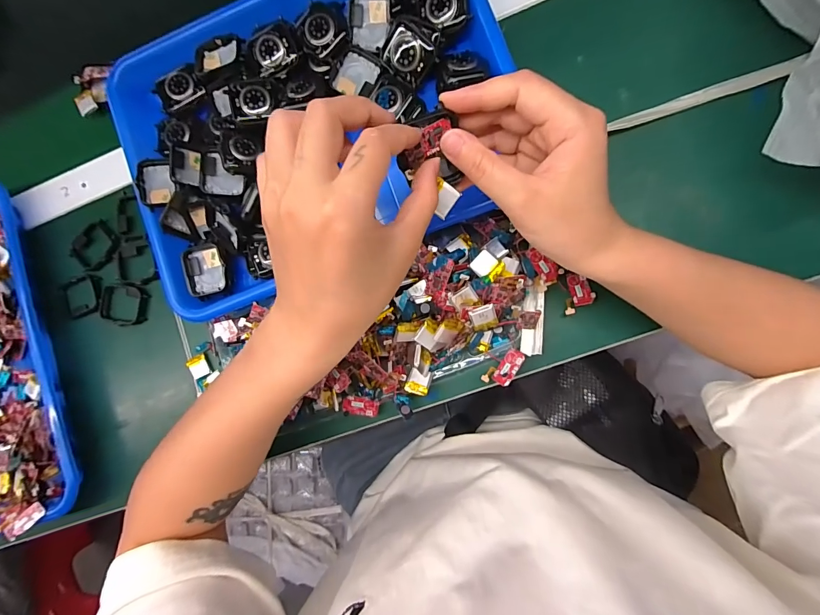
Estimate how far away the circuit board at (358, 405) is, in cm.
32.3
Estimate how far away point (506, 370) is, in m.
0.300
